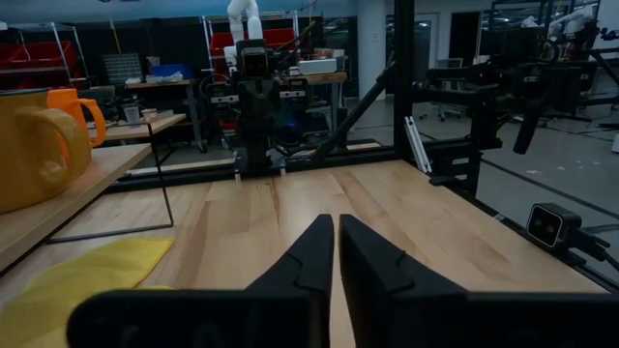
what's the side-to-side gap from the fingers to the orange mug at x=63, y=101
Probably 31.3 centimeters left.
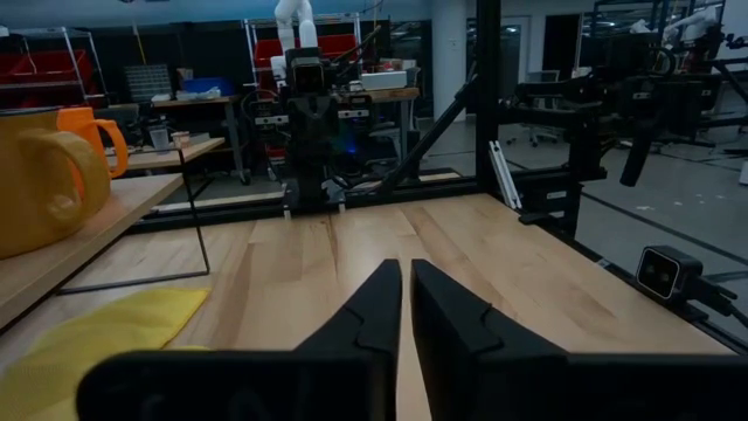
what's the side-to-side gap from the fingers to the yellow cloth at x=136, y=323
Probably 28.2 centimeters left.
